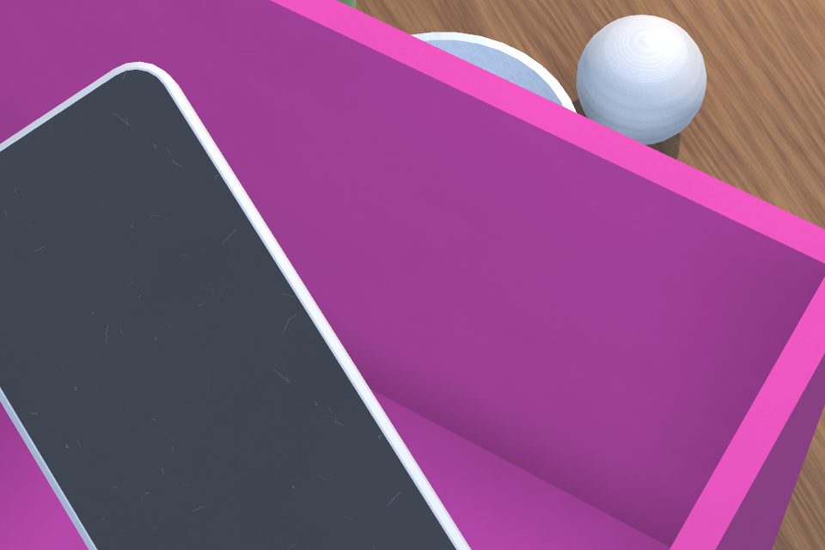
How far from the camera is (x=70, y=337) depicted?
0.428 meters

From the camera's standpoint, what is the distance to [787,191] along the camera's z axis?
0.620 m

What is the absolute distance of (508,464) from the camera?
568 mm

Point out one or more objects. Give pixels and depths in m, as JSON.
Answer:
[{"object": "ball", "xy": [642, 78], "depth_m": 0.597}]

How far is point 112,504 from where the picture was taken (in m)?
0.423

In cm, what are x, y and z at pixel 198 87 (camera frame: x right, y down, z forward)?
(-5.2, -4.6, 49.2)

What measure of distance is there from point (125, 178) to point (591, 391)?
0.461 feet

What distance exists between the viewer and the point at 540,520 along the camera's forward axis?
559 mm

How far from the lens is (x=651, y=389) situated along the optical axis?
488 mm

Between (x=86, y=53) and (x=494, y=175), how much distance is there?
123 millimetres

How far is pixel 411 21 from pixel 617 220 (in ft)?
0.768

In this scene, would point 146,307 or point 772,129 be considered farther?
point 772,129

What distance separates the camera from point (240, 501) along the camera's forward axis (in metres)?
0.420

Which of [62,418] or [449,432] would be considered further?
[449,432]

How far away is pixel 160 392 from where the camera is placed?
42.5cm

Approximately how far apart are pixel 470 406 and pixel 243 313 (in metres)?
0.141

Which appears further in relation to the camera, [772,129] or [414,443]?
[772,129]

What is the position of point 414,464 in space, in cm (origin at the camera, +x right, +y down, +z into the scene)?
(0.0, 4.0, 41.8)
